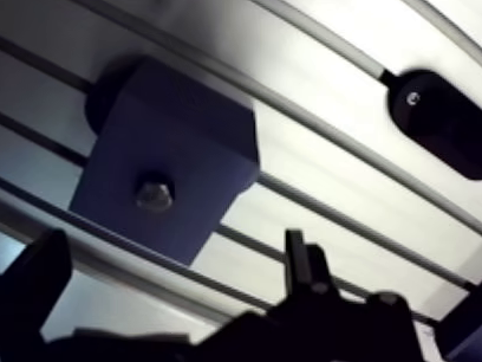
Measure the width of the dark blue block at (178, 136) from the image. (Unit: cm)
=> 7.3
